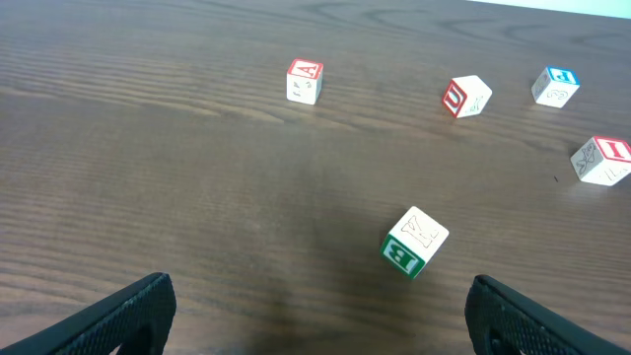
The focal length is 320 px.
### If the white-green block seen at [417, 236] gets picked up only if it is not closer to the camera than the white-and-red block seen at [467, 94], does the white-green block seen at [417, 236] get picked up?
no

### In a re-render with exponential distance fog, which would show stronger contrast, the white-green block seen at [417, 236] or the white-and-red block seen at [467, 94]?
the white-green block

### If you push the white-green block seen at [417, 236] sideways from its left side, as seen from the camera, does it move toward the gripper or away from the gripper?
away from the gripper

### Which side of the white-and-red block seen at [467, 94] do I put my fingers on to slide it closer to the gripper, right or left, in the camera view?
right

